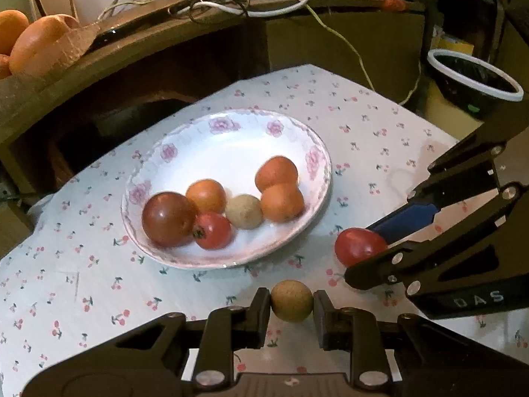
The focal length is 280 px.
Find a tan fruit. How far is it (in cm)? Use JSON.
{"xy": [292, 301], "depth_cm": 14.5}
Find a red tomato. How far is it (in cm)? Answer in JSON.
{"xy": [356, 245], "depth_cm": 16.9}
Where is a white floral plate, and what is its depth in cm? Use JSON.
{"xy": [227, 146], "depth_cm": 27.6}
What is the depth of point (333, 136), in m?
0.29
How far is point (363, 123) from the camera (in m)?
0.30
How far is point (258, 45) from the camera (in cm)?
37.0
